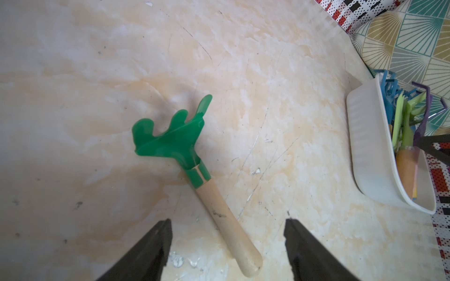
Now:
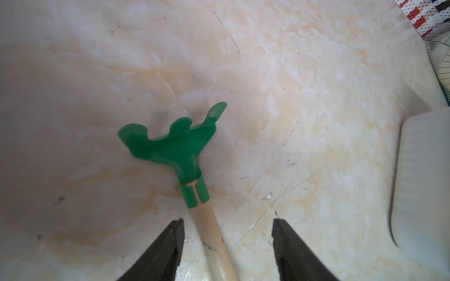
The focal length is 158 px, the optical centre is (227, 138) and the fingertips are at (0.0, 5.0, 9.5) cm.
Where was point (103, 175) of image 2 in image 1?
[114, 176]
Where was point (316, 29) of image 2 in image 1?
[267, 33]
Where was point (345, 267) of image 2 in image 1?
[328, 217]
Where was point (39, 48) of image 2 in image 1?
[35, 73]
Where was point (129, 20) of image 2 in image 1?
[113, 41]
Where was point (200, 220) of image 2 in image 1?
[208, 195]
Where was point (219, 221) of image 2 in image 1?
[223, 196]
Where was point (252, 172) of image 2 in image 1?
[240, 153]
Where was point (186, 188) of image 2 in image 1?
[190, 172]
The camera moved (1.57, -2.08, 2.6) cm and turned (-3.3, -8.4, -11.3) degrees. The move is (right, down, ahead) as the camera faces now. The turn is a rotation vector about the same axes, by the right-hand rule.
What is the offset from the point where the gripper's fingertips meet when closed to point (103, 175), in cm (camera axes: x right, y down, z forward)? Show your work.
Match in image 1: (114, 176)
Lens distortion: small
With the camera's turn undone = (114, 176) rotated by (3.3, 8.4, 11.3) degrees = (143, 145)
Disparity in x = 143 - 103 = 40 px
Pixels from centre = 143 - 227 = -84 px
Depth = (focal length · move right - pixels from centre · move ahead) / disparity = (158 · 1.57 - (-84) · 2.6) / 40 = (248.06 - (-218.4)) / 40 = 466.46 / 40 = 11.7 cm
Right of the camera ≈ -9.2 cm
Down from the camera ≈ 2.5 cm
From the fingertips = (right, down, depth) - fingertips = (-9.2, 2.5, 11.7) - (0.0, 5.0, 9.5) = (-9.2, -2.5, 2.2) cm
Is that point where the fingertips would close? no
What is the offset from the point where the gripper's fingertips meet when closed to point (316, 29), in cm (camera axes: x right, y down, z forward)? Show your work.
Match in image 1: (267, 33)
Lens distortion: small
With the camera's turn undone = (267, 33) rotated by (3.3, 8.4, 11.3) degrees = (318, 26)
Disparity in y = 26 - 29 = -3 px, too small to triangulate
Estimated depth ≈ 22.6 cm
Right of the camera ≈ 12.7 cm
Down from the camera ≈ -14.6 cm
From the fingertips = (right, down, depth) - fingertips = (12.7, -14.6, 22.6) - (0.0, 5.0, 9.5) = (12.7, -19.6, 13.1) cm
Is that point where the fingertips would close? no
